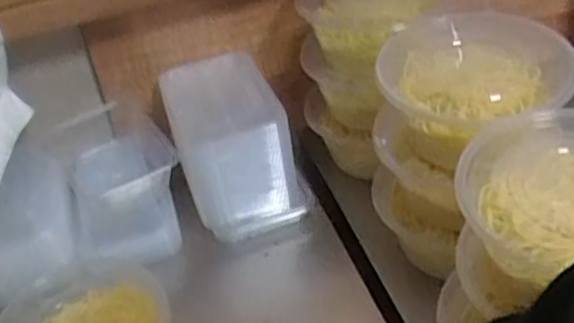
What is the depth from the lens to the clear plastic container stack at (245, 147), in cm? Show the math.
Opposite edges: (208, 59), (263, 233)
Actual size across the view ≈ 21.8 cm
Apparent size = √((263 - 208)² + (233 - 59)²) = 182 px
Focal length ≈ 690 px
Distance = focal length · actual size / apparent size = 690 · 21.8 / 182 = 82.6 cm
